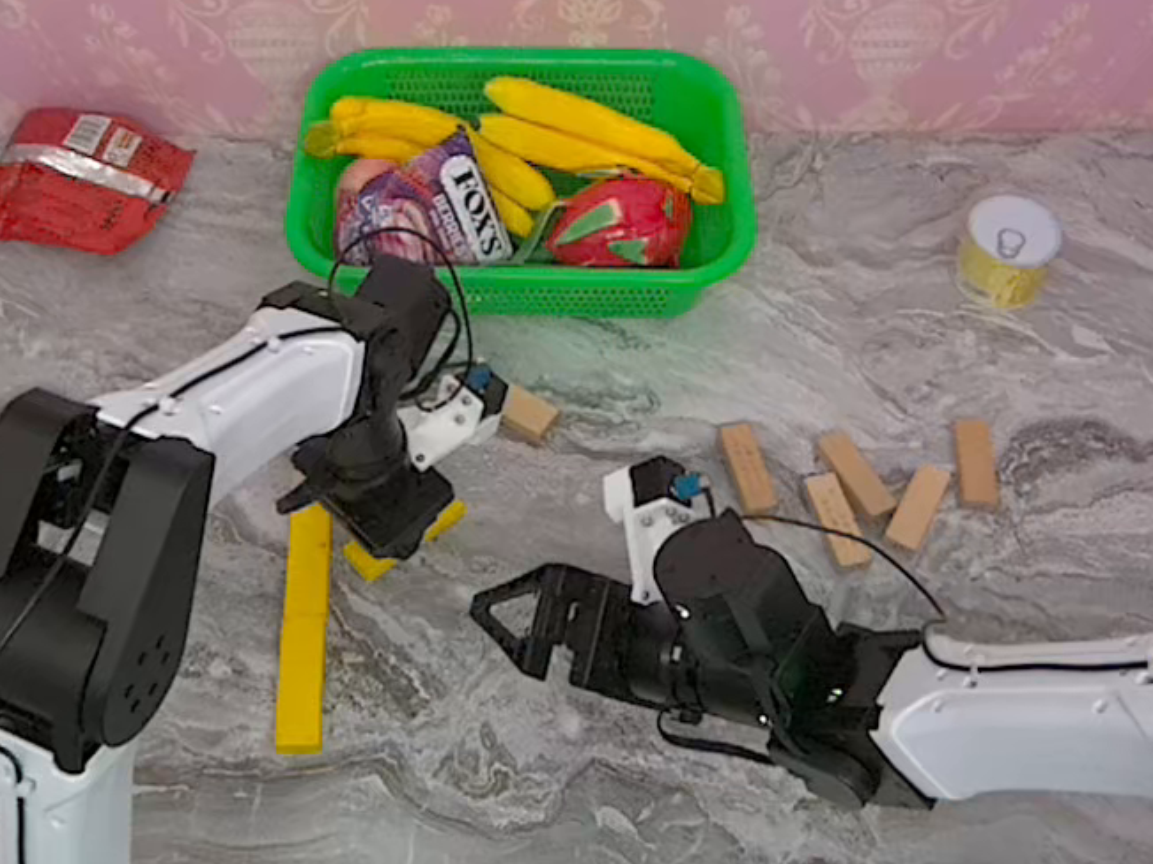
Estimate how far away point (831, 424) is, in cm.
104.5
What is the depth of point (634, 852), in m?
0.840
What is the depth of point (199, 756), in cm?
87.9
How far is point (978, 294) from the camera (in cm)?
110.6
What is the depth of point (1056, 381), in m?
1.071
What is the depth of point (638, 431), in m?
1.045
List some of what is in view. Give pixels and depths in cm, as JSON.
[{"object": "wooden block right one", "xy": [750, 470], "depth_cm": 100.1}, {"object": "red dragon fruit", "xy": [629, 218], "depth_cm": 105.8}, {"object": "wooden block right four", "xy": [976, 438], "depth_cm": 103.1}, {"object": "wooden block right two", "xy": [865, 491], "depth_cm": 99.1}]
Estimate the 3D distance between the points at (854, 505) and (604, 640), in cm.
29.8
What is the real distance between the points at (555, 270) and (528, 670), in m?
0.412
